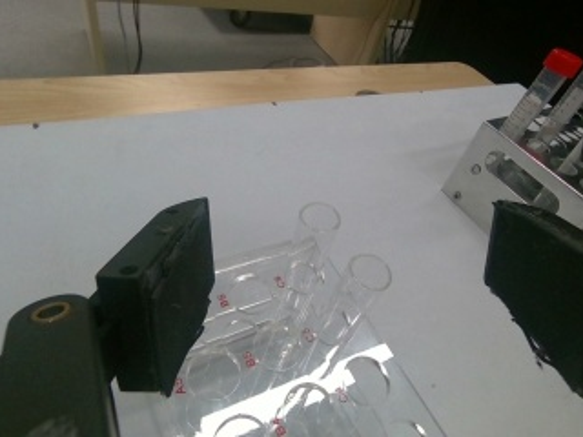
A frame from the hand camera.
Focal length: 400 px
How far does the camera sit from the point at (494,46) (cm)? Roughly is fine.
120
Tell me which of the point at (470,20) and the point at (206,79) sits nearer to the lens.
point at (206,79)
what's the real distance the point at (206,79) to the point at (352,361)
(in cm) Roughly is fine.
37
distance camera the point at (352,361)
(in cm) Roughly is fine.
15
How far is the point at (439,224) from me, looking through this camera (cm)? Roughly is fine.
31
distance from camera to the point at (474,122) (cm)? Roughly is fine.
45
